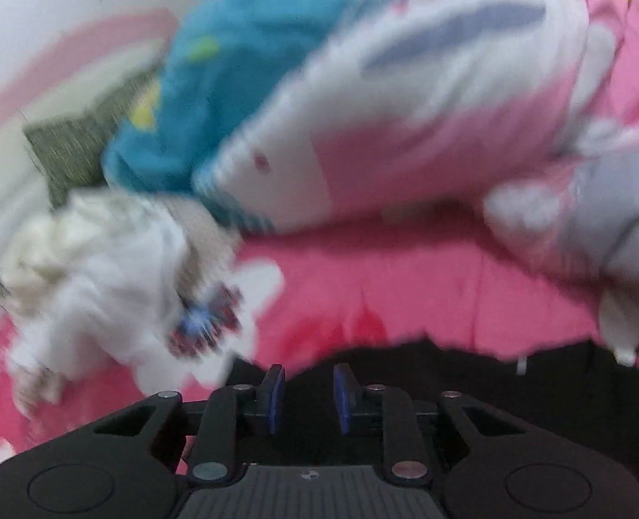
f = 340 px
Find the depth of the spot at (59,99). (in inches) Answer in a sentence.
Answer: The spot at (59,99) appears at a camera distance of 28.1in.
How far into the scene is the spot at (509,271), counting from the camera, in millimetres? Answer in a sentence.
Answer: The spot at (509,271) appears at a camera distance of 380mm.
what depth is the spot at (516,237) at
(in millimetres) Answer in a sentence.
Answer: The depth of the spot at (516,237) is 347mm.
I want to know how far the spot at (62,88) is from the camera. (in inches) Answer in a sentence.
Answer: The spot at (62,88) lies at roughly 28.4in from the camera.
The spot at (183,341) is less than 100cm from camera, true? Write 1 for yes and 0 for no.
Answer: 1
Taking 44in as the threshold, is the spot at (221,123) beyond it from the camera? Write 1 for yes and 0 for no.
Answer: 0
